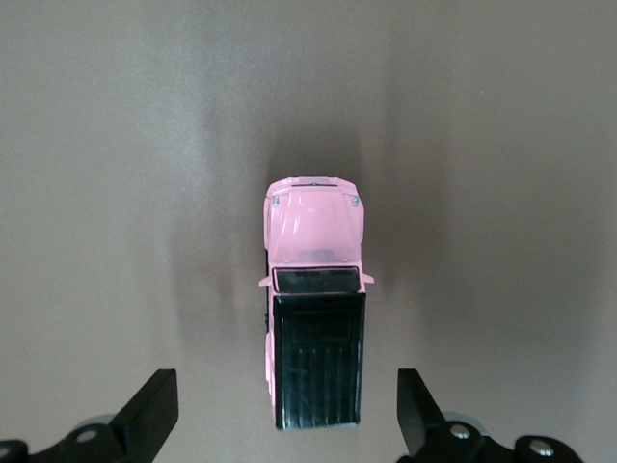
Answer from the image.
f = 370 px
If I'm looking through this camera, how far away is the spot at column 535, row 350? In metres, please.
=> 0.232 m
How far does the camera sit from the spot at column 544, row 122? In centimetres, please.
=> 19.9 cm
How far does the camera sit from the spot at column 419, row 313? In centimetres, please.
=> 21.7 cm
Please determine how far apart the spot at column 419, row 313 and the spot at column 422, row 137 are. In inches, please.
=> 3.9 in
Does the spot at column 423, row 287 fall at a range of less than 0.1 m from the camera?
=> Nope
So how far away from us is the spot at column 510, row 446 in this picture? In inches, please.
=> 9.6 in
